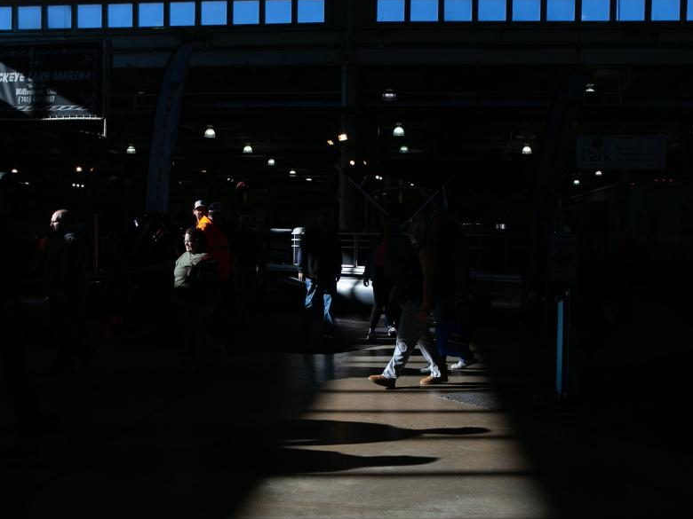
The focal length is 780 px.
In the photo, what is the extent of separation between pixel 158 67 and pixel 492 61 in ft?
35.6

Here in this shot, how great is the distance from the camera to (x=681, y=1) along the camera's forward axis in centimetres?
2419

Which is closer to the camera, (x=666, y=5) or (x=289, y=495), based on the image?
(x=289, y=495)

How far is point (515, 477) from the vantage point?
5.04 metres

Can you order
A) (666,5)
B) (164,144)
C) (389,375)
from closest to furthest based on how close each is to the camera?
(389,375) < (164,144) < (666,5)

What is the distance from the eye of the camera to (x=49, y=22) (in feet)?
84.9

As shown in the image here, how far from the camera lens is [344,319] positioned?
1454cm

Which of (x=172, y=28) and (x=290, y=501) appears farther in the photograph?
(x=172, y=28)

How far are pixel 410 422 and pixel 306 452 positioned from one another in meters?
1.29

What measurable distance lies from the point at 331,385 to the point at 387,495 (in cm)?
338

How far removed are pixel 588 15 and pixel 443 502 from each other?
75.4 ft

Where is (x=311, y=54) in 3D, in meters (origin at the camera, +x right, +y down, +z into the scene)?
(-1.12, -6.58, 25.08)

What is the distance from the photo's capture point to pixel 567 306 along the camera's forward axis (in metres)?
7.12

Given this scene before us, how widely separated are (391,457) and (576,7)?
72.7 feet

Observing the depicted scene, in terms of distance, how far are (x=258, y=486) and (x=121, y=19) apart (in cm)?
2409

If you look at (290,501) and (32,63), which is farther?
(32,63)

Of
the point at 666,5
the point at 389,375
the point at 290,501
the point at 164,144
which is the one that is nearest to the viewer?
the point at 290,501

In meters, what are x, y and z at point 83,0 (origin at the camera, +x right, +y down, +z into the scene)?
(-8.65, -8.55, 25.71)

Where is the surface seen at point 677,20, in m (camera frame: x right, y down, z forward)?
(10.19, -7.36, 24.16)

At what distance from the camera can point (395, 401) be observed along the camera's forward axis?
7.37m

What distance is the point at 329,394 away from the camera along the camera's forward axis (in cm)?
758

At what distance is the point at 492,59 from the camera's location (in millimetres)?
24589

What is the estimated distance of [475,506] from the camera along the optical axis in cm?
449
